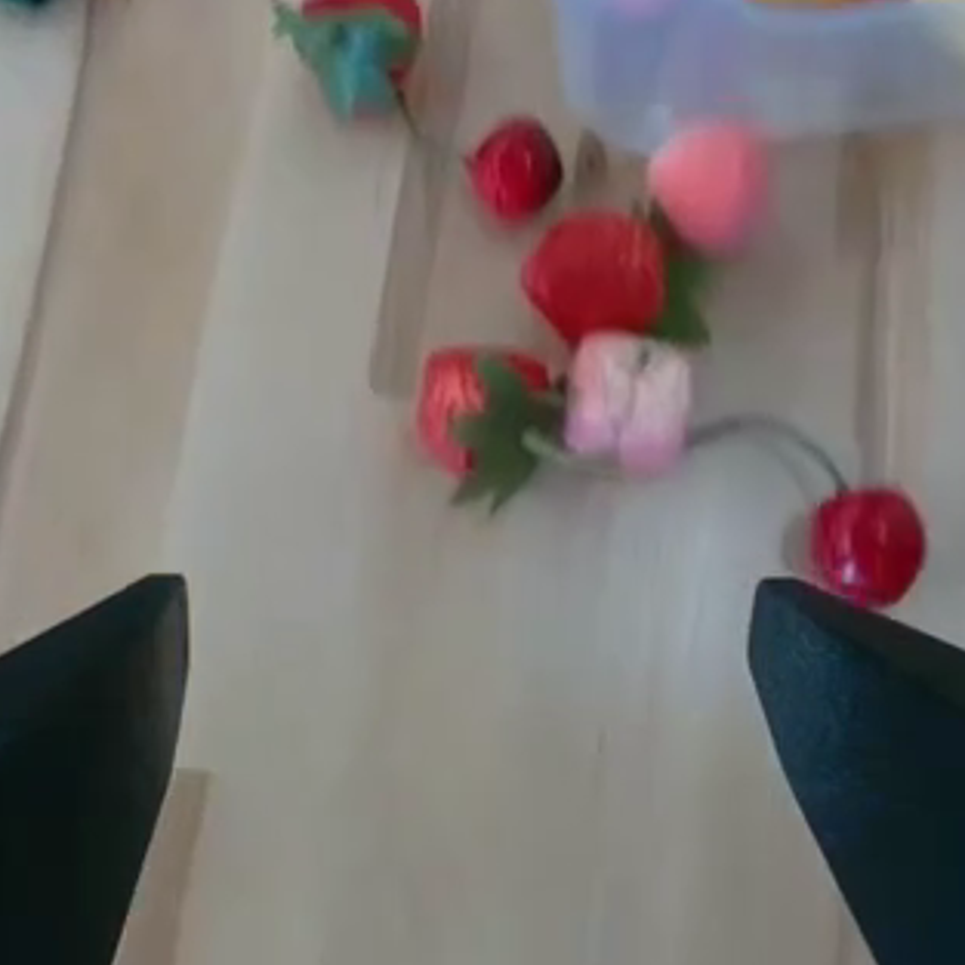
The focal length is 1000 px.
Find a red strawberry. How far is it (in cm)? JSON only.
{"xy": [596, 269], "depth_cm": 22.2}
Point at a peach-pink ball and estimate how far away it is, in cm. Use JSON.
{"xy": [713, 161], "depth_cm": 22.5}
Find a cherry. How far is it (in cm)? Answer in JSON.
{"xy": [870, 537], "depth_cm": 20.7}
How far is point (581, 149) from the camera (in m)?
0.26
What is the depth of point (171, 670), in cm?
9.9
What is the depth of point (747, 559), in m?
0.23
